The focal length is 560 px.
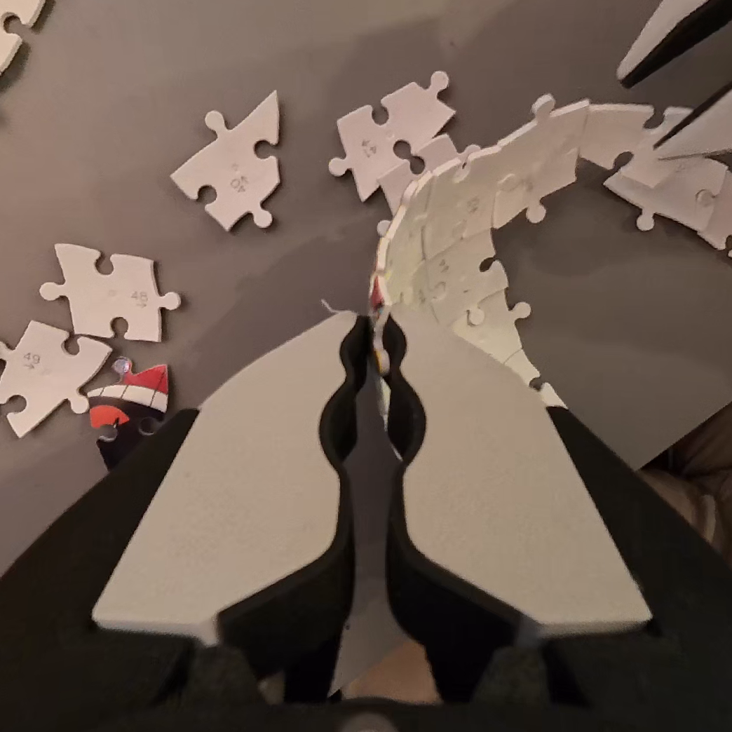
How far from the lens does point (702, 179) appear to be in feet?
0.64

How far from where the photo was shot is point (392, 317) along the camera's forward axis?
11.7cm

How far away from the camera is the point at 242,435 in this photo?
0.292ft

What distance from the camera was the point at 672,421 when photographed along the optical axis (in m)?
0.22

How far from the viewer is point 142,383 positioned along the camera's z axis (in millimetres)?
183

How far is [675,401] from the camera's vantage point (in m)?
0.21

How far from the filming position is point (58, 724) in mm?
55

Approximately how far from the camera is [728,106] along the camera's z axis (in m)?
0.13
